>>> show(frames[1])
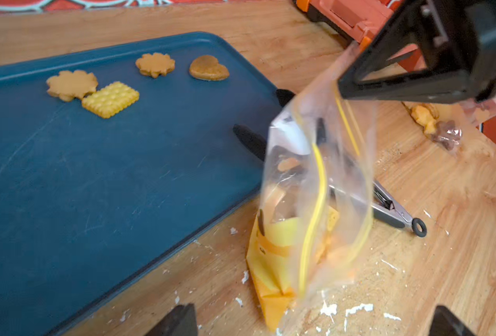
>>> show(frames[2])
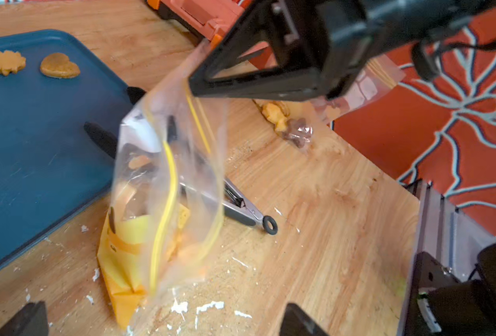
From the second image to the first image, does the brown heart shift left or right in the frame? right
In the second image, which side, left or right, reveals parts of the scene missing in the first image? right
